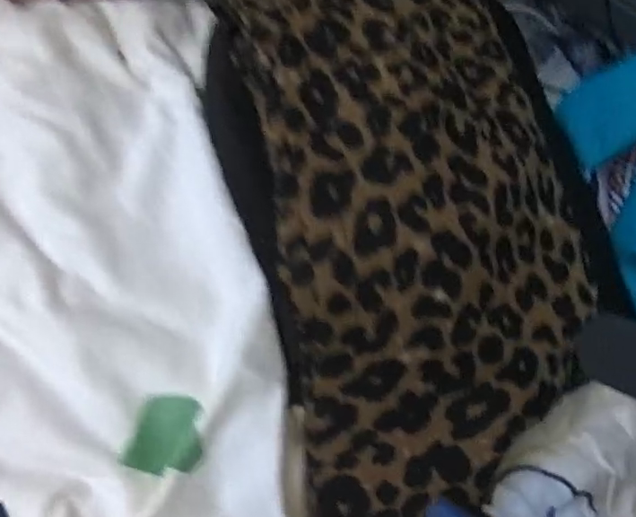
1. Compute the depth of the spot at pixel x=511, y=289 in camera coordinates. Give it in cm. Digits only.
36.3
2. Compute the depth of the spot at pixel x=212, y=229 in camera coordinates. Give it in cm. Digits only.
33.4
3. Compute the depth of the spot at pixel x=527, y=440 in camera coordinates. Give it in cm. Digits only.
37.0
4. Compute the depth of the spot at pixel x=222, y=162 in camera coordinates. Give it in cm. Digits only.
35.0
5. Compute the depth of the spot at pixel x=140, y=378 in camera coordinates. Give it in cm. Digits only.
30.0
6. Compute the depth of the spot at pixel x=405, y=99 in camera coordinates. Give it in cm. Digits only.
35.5
